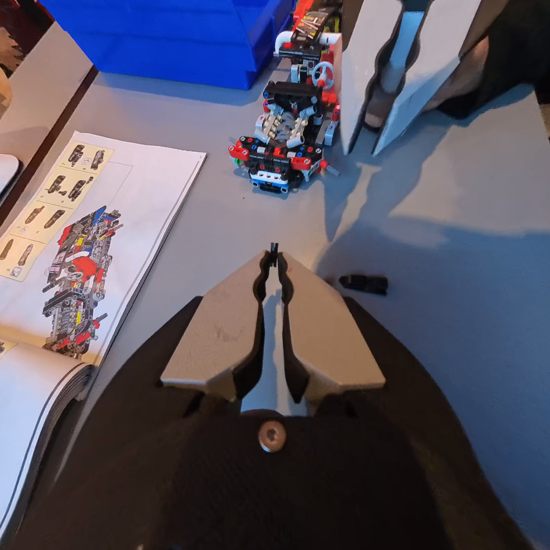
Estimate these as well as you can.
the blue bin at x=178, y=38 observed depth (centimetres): 27
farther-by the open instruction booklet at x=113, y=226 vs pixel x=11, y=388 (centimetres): 7
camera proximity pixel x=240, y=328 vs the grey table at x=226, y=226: pixel x=240, y=328
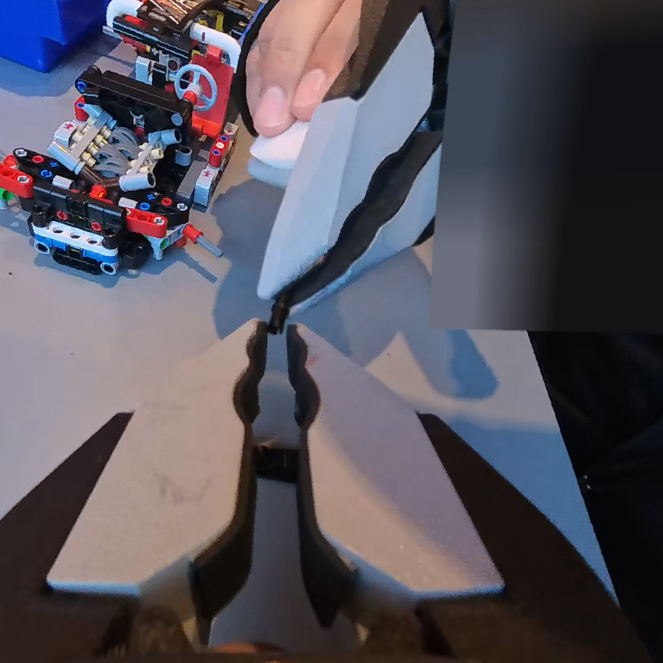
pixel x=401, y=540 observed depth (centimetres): 7
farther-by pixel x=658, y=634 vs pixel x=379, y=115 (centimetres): 6
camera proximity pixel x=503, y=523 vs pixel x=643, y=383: pixel x=503, y=523
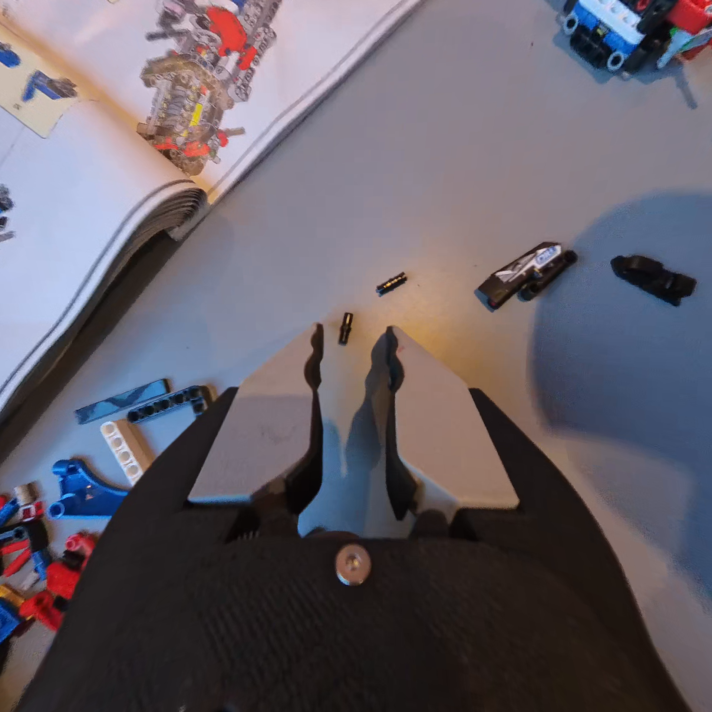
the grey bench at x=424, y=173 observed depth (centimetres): 17
